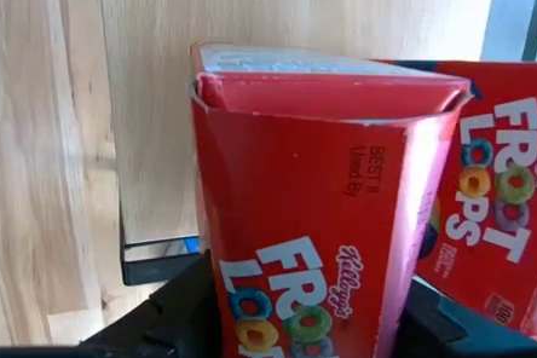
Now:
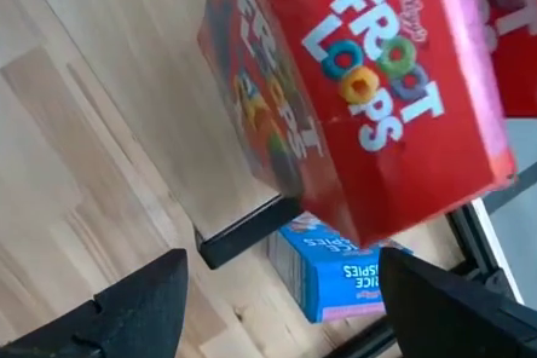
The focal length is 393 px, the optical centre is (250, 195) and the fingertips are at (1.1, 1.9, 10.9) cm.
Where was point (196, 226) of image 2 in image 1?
[124, 225]
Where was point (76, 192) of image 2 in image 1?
out of view
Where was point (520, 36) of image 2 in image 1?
[498, 253]
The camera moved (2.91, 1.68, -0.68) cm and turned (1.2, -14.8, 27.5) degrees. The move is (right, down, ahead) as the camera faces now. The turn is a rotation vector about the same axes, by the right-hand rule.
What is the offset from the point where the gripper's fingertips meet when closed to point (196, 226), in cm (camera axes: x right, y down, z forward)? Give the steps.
In image 1: (124, 225)
Lens distortion: small
Without the rotation = (124, 225) rotated by (-1.2, 14.8, -27.5) degrees = (254, 261)
Disparity in x = 254 − 196 = 58 px
Pixels from centre = 254 − 250 = 4 px
Depth = (focal length × move right − pixels from centre × move ahead) / disparity = (393 × 2.91 − 4 × (-0.68)) / 58 = (1143.63 − (-2.72)) / 58 = 1146.35 / 58 = 19.8 cm
Right of the camera = (x − centre x) × depth / focal length = (196 − 250) × 19.8 / 393 = -2.7 cm
Down from the camera = (y − centre y) × depth / focal length = (226 − 195) × 19.8 / 393 = 1.6 cm
Offset = (right, down, depth) − fingertips = (-2.7, 1.6, 19.8) − (1.1, 1.9, 10.9) = (-3.8, -0.3, 8.9) cm
Would the fingertips close on that exact spot? no
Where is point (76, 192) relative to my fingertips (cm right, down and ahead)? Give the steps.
In image 1: out of view, so can't triangulate
Depth ≈ 32.4 cm
Right of the camera = (x − centre x) × depth / focal length = (76 − 250) × 32.4 / 393 = -14.3 cm
Down from the camera = (y − centre y) × depth / focal length = (192 − 195) × 32.4 / 393 = -0.2 cm
Offset = (right, down, depth) − fingertips = (-14.3, -0.2, 32.4) − (1.1, 1.9, 10.9) = (-15.4, -2.1, 21.5) cm
Would the fingertips close on that exact spot? no
